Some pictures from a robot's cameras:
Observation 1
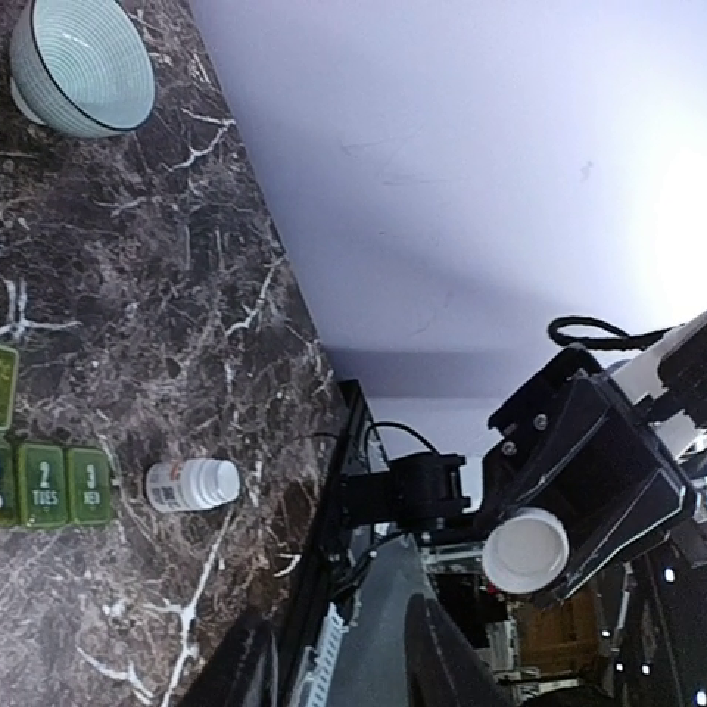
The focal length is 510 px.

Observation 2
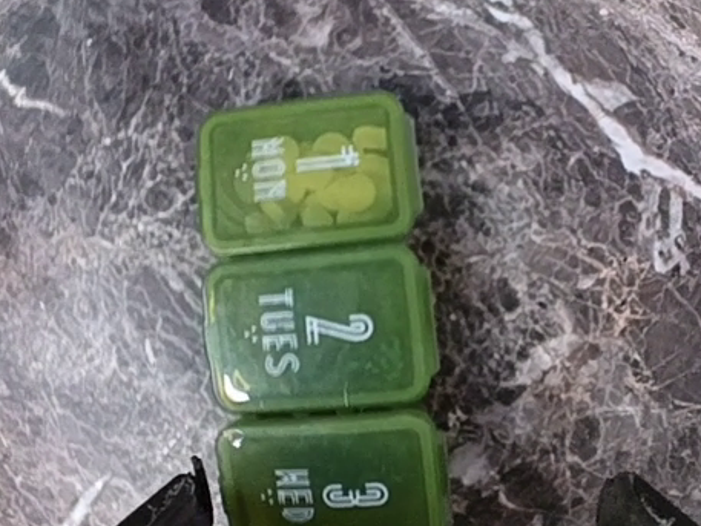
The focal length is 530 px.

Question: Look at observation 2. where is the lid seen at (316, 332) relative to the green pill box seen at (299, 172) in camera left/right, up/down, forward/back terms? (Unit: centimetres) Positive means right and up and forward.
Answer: (0.4, -2.8, -0.4)

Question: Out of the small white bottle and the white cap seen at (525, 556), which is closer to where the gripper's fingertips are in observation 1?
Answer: white cap

